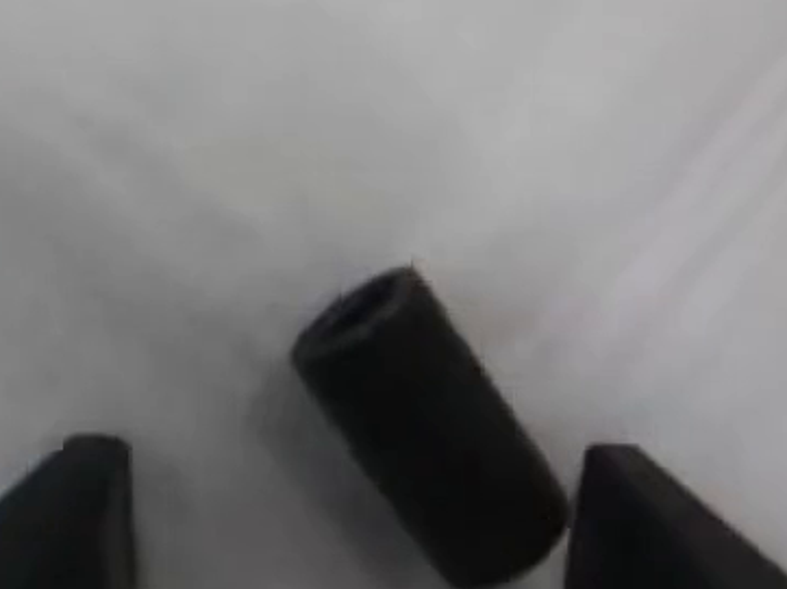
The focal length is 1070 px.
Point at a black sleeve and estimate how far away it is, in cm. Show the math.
Pixel: (427, 431)
Edge pixels: (341, 299), (525, 571)
Apparent size = √((525 - 341)² + (571 - 299)²) = 328 px
Actual size ≈ 3.5 cm
Distance from the camera = focal length × actual size / apparent size = 1070 × 3.5 / 328 = 11.4 cm
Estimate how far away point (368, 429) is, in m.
0.109
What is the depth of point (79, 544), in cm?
10.1
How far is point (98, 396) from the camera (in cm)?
11.5
